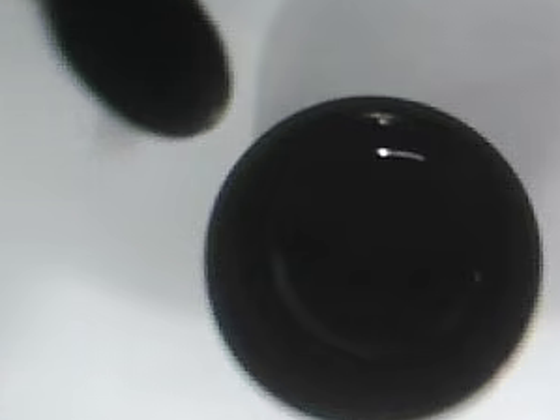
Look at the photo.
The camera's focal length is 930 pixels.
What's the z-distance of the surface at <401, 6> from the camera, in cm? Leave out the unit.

17.0

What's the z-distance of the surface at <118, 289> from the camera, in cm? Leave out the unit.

18.0

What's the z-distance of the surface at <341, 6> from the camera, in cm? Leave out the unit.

17.1

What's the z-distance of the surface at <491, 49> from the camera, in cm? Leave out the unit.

16.9

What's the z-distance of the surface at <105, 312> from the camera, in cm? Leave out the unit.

18.0

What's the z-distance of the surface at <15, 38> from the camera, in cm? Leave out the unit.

18.2

